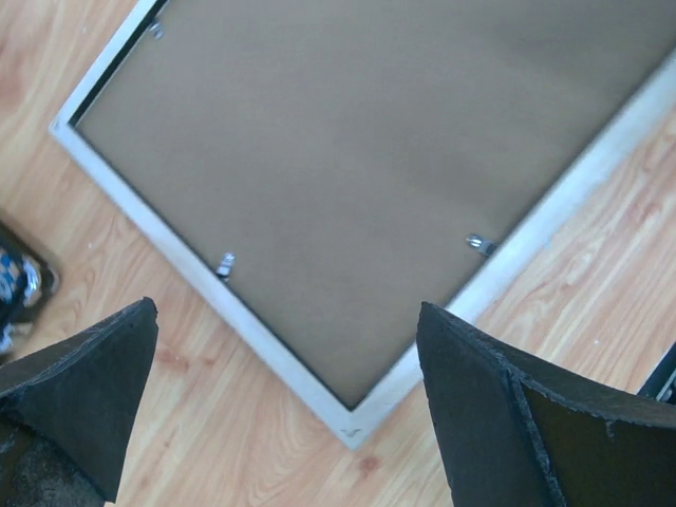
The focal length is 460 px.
Question: Along the direction of approach, how far does the plain brown fibreboard backing board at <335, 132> lie ahead of the tips?
Answer: Around 20.4 centimetres

Question: Under 32 centimetres from my fingertips to the small silver metal clip at <223, 271>? (Y/N)
Answer: Y

Question: quick check: the plain brown fibreboard backing board left or right of the tool tip
Answer: Right

